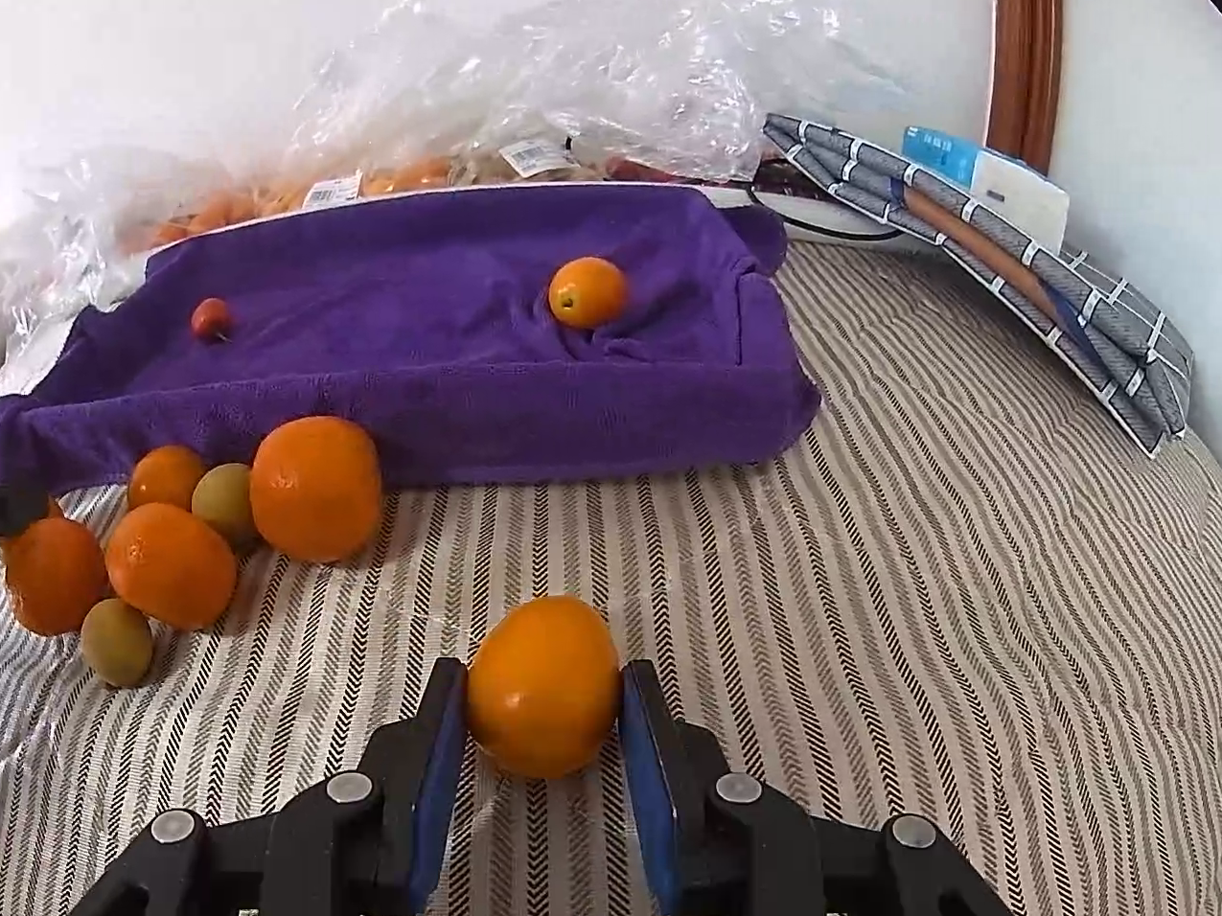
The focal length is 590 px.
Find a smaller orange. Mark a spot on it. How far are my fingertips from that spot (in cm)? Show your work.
Where the fingertips would meet: at (548, 689), depth ~ 12.9 cm
Smaller orange: at (587, 291), depth ~ 22.1 cm
Forward = object depth - fingertip depth = 22.1 - 12.9 = 9.2 cm
Right of the fingertips ~ 1.6 cm
Down from the fingertips ~ -12.9 cm
Total distance = sqrt(forward**2 + right**2 + down**2) = sqrt(9.2**2 + 1.6**2 + (-12.9)**2) = 15.9 cm
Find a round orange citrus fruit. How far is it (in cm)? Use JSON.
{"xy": [544, 685], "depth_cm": 10.6}
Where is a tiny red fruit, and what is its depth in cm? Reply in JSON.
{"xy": [209, 322], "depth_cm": 26.0}
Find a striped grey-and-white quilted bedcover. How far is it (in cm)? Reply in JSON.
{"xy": [1013, 629], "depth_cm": 13.6}
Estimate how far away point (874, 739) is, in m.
0.12
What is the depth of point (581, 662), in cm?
11.0
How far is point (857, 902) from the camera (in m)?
0.06
